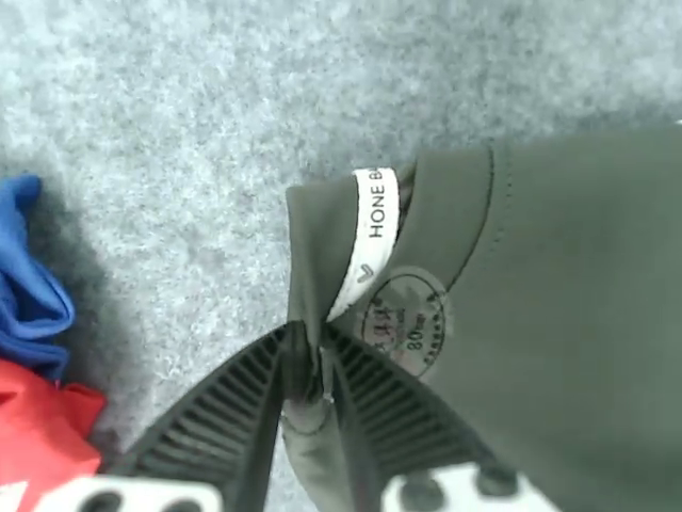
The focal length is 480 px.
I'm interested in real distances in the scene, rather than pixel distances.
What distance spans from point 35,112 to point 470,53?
0.362 ft

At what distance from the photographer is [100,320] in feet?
0.457

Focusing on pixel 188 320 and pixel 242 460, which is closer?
pixel 242 460

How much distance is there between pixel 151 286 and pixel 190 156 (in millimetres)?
39

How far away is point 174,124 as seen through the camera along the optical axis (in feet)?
0.407

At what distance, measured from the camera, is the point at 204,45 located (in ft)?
0.390

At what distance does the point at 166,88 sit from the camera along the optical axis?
0.121 meters

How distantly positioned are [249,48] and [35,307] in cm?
8.5

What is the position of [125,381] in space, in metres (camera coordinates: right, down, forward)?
(-0.062, 0.038, 0.146)

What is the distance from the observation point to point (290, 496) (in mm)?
155

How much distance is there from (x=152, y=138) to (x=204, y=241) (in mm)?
30

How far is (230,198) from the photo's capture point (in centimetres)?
13.0

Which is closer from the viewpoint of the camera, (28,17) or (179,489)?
(179,489)

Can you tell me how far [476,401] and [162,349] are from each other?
0.303ft

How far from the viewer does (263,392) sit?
3.98 inches

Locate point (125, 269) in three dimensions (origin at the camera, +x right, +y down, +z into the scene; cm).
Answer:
(-5.7, 0.4, 13.5)

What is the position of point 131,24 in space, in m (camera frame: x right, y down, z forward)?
(-0.048, -0.055, 0.117)

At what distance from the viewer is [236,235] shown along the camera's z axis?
133 millimetres

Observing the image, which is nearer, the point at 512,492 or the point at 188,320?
the point at 512,492

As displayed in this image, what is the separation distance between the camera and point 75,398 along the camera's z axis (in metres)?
0.135

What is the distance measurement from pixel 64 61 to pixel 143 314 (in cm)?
6.9
